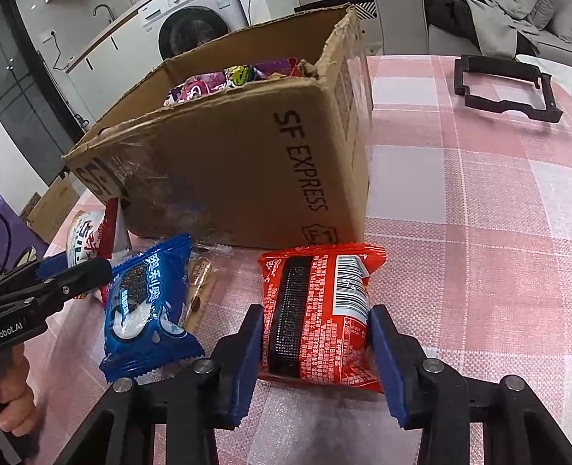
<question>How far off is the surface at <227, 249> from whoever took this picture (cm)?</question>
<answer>approx. 19 cm</answer>
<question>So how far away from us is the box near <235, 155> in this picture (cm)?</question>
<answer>approx. 11 cm</answer>
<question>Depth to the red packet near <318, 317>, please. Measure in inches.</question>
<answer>approx. 4 in</answer>
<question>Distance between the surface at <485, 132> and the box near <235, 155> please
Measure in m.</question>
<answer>approx. 0.21 m</answer>
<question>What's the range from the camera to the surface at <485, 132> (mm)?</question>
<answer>approx. 190 mm</answer>
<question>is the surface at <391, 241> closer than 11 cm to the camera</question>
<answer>no</answer>
